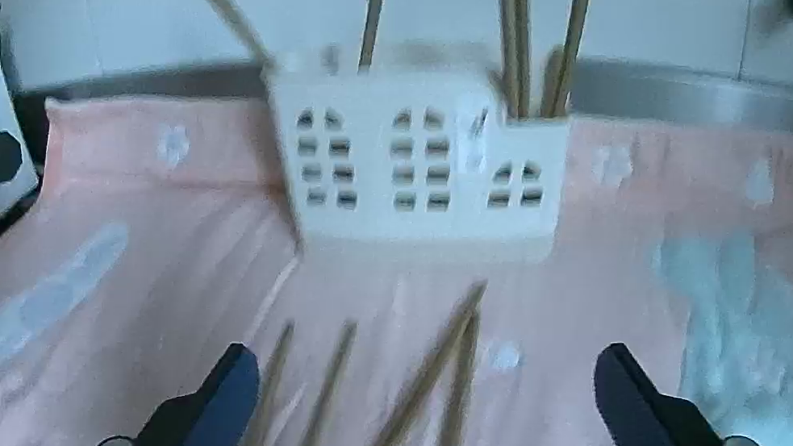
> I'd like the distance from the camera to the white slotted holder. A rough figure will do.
Roughly 31 cm.
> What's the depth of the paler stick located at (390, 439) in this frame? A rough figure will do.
24 cm.
